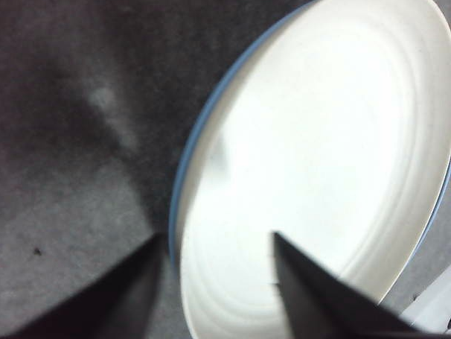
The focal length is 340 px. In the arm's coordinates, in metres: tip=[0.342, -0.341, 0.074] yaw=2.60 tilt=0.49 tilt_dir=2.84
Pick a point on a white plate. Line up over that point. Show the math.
White plate: at (319, 143)
Going straight down, the gripper lands at: (186, 211)
Gap right in the image ≈ 0.082 m
Gap up in the image ≈ 0.023 m
Image right, in the arm's axes = (cos(yaw), sin(yaw)) = (cos(2.60), sin(2.60)) = (-0.857, 0.516)
Image up, in the arm's axes = (-sin(yaw), cos(yaw)) = (-0.516, -0.857)
Move = gap right × image right + gap up × image up = 0.082 × (-0.857, 0.516) + 0.023 × (-0.516, -0.857) = (-0.082, 0.023) m
Goal = tip + move = (0.342, -0.341) + (-0.082, 0.023) = (0.260, -0.318) m
Length of the move = √((-0.082)² + 0.023²) = 0.085 m
Already lined up (within 0.02 m)? 0.085 ≥ 0.02, so no
